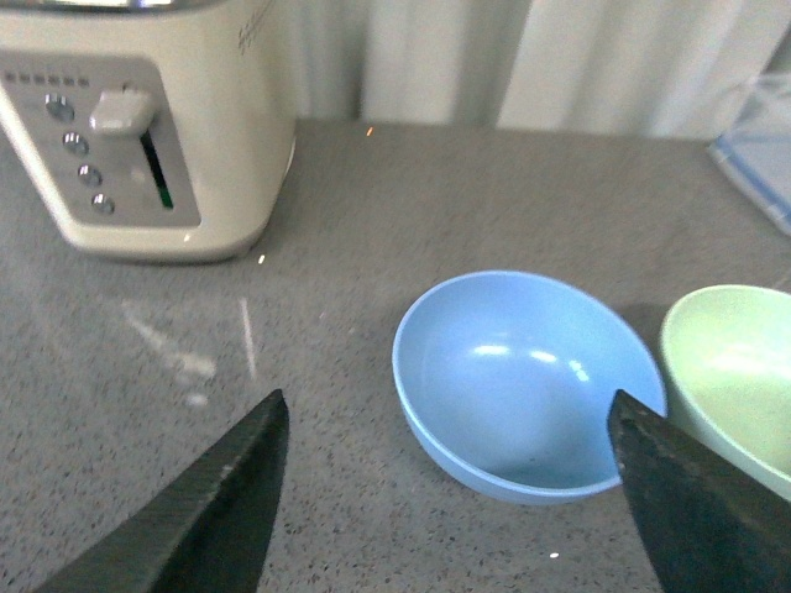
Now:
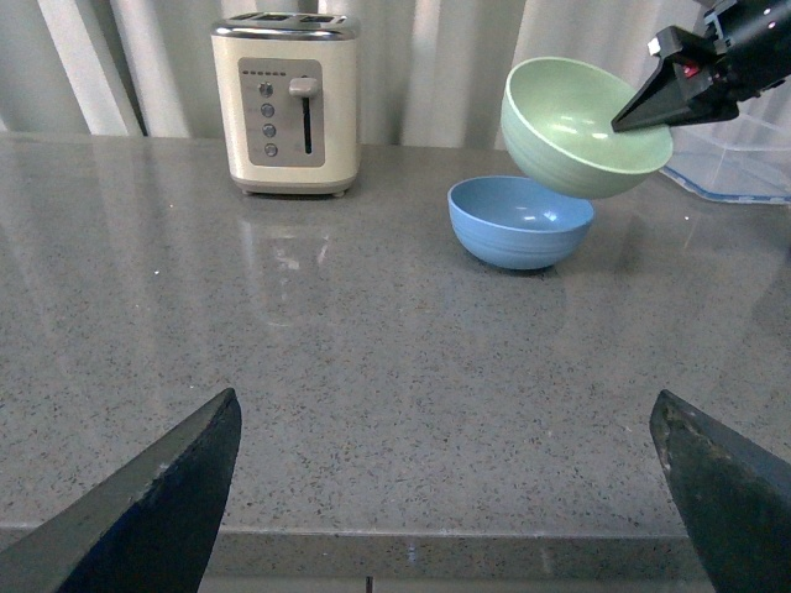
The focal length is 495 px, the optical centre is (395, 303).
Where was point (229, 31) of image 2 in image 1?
out of view
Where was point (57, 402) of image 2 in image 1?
out of view
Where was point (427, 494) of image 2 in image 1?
out of view
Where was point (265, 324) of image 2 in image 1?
out of view
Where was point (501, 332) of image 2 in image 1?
out of view
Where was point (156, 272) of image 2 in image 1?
out of view
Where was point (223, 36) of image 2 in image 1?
out of view
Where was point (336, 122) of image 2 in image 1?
[209, 159]
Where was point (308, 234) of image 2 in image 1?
[167, 364]
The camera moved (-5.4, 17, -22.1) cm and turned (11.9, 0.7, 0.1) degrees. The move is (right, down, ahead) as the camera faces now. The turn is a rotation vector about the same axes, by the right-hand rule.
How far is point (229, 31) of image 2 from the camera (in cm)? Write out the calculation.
Same point in image 1: out of view, so can't triangulate
Estimated depth ≈ 48.0 cm
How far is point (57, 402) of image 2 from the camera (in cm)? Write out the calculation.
Same point in image 1: out of view, so can't triangulate
Estimated depth ≈ 29.5 cm
